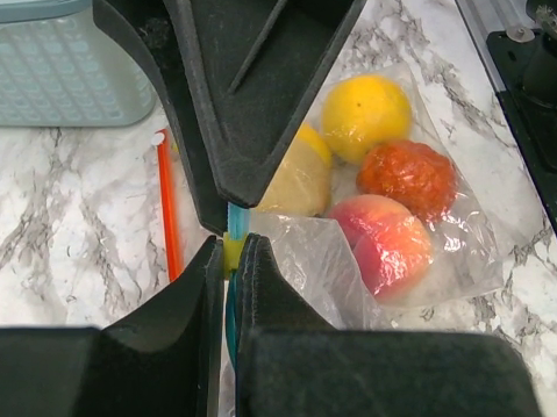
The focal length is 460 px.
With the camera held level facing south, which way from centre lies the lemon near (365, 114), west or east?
west

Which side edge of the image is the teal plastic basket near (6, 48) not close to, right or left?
right

